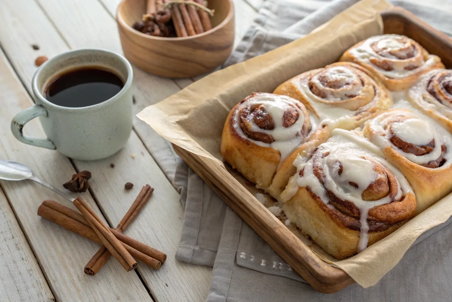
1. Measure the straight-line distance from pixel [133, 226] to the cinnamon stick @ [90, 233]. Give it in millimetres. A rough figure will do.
34 mm
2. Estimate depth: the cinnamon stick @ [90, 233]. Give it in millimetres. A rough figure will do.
481 mm
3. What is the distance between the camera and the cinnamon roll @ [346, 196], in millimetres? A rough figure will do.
458 mm
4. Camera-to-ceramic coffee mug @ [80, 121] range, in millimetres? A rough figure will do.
488 mm
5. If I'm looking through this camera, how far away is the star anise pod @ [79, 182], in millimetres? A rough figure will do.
511 mm
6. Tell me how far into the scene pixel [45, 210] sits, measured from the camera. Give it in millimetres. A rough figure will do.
490 mm
